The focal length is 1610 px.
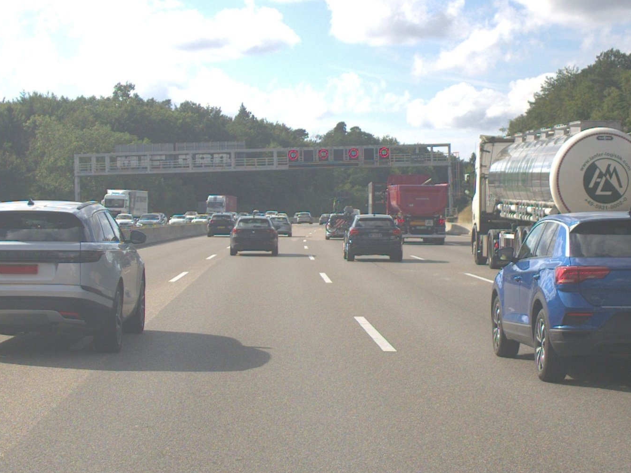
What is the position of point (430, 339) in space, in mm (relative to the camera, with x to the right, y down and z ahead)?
(1399, 1243, 19671)

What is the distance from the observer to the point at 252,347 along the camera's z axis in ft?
60.7

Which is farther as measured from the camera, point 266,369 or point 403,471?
point 266,369

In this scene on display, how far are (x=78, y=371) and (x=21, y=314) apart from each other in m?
0.89

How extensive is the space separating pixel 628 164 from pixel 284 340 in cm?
1705

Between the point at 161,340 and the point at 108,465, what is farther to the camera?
the point at 161,340

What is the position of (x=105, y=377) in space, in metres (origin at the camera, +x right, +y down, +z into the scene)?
(-1.95, 1.30, 14.97)

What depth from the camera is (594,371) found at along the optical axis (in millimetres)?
13119

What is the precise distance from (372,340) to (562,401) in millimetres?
6182

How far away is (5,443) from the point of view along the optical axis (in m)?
10.7

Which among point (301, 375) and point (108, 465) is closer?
point (108, 465)

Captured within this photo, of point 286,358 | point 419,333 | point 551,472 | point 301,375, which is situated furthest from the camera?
point 419,333

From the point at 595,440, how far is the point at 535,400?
225cm

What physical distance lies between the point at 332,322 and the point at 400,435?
37.9 feet

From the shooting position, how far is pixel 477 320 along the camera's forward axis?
77.1ft

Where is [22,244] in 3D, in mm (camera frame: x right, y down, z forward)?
(-2764, 76, 15155)

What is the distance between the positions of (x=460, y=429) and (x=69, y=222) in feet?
17.9

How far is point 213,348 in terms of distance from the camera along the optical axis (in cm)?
1818

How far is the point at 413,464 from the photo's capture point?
9.96 meters

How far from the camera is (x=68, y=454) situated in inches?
401

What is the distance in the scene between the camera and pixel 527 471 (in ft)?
31.7

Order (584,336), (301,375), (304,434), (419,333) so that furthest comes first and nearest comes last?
(419,333), (301,375), (584,336), (304,434)

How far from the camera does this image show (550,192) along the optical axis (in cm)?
3843
